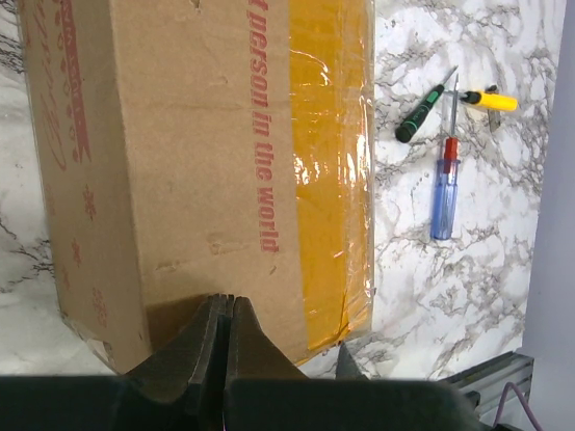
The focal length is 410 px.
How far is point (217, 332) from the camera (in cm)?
10.5
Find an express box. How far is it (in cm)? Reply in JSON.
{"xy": [201, 156], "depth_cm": 13.4}
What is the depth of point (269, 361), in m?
0.09
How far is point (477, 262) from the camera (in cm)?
58.4
